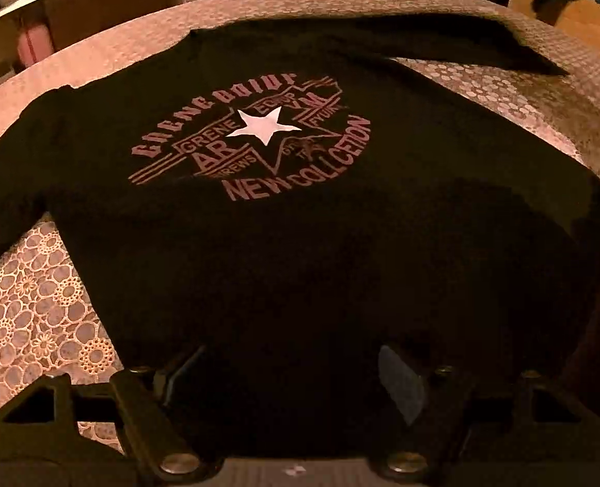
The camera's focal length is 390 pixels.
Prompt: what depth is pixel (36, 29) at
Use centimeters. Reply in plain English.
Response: 101.1 centimetres, roughly.

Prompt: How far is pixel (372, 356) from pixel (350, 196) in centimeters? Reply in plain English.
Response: approx 9.4 centimetres

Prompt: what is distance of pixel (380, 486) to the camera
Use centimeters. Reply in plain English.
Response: Roughly 5.1 centimetres.

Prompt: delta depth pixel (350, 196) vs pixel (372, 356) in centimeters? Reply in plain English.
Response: 5.9 centimetres.

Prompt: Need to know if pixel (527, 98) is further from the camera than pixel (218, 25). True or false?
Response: false

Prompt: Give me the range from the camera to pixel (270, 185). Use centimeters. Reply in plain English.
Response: Estimated at 21.7 centimetres.

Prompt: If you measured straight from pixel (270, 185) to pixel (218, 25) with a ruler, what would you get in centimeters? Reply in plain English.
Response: About 33.9 centimetres apart.

